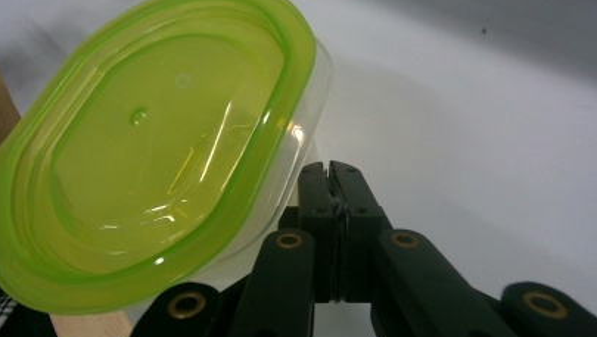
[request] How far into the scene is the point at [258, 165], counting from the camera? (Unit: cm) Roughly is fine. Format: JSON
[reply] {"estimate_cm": 16}
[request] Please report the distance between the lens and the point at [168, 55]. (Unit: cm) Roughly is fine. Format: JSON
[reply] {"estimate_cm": 20}
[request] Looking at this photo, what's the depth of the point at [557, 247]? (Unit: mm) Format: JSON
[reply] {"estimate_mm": 106}
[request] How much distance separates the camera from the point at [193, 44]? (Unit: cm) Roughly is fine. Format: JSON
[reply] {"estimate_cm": 20}
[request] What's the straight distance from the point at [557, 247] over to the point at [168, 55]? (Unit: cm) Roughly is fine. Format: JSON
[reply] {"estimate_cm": 22}
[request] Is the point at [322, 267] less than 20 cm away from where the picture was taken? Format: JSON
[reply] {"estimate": true}
